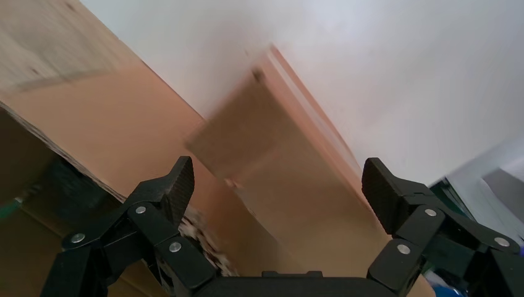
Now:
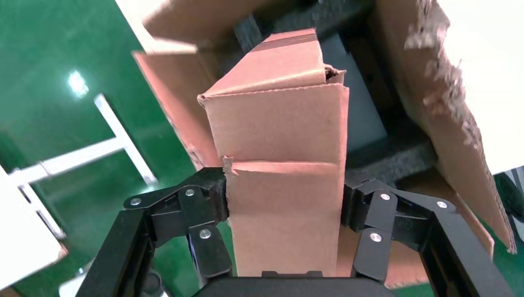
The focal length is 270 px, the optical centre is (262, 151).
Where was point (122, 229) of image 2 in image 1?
on the gripper
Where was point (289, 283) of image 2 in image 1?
on the gripper
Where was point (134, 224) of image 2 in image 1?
on the gripper
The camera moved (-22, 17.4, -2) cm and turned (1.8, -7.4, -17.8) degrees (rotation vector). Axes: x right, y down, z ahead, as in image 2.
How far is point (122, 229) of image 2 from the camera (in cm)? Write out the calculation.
Match in image 1: it moves with the camera, so can't triangulate
Depth by eye ≈ 9.9 cm
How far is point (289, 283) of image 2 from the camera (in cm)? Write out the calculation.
Match in image 1: it moves with the camera, so can't triangulate
Depth by eye ≈ 7.2 cm
